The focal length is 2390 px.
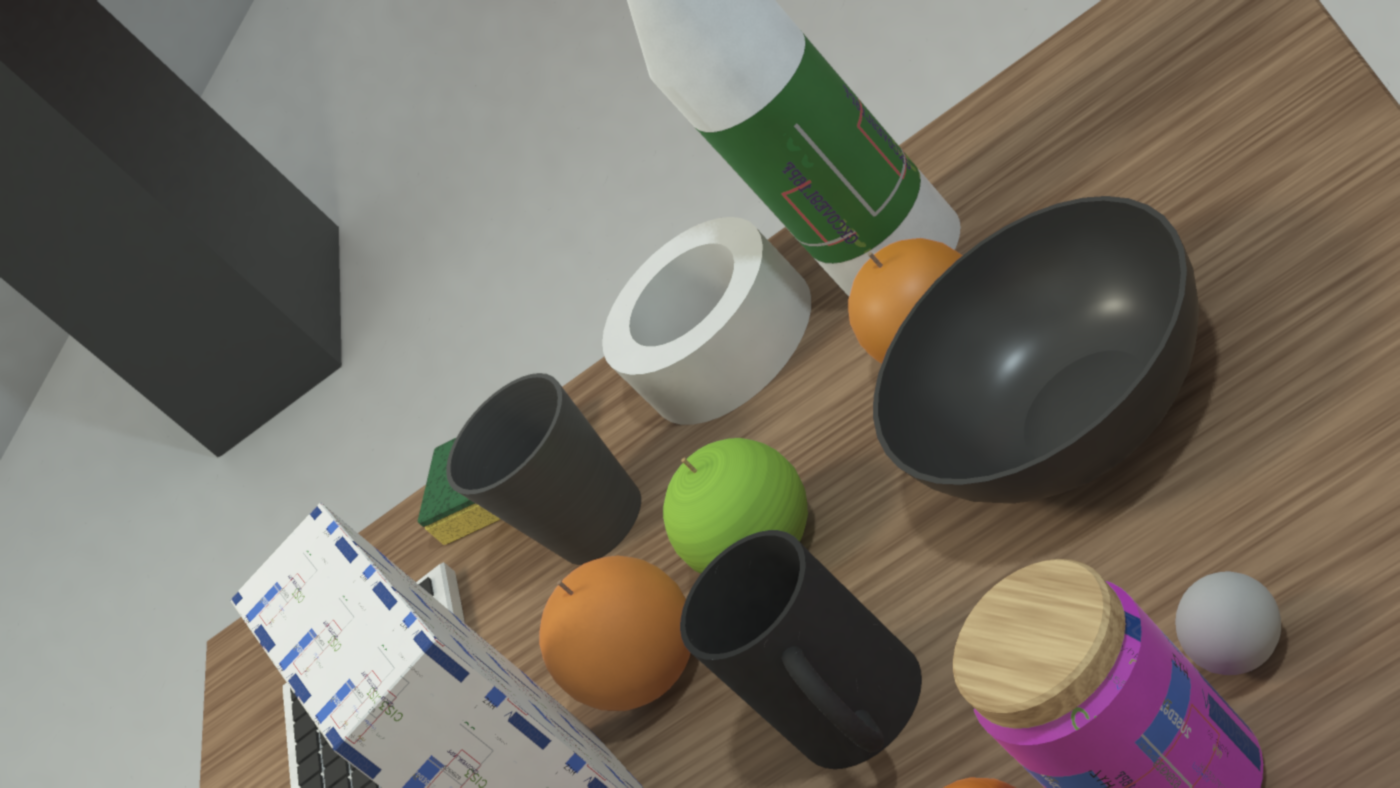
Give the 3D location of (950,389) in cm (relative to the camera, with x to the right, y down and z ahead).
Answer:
(12.6, -0.2, 120.1)

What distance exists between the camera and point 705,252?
1401 mm

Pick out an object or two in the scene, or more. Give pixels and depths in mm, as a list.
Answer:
- cup (555, 481): 1303 mm
- mug (807, 655): 1068 mm

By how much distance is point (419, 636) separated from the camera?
1.016 metres

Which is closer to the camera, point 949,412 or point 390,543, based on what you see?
point 949,412

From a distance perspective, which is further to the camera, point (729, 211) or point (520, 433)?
point (729, 211)

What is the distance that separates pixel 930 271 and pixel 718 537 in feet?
0.572

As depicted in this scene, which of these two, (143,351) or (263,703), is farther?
(143,351)

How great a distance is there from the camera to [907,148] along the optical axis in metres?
1.415

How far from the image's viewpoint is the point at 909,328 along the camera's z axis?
120.0cm

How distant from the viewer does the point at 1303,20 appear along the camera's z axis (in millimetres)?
1252

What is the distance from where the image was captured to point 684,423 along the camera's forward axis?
1.378m

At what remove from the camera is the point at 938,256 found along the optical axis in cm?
122.9

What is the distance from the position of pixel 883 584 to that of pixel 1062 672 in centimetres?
29.6

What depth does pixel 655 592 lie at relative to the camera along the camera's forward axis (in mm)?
1204

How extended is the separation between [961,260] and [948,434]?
9.0 centimetres

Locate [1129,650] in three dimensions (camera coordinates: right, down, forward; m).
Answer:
(0.161, 0.096, 0.898)

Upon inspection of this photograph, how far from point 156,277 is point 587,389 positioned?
5.980 ft
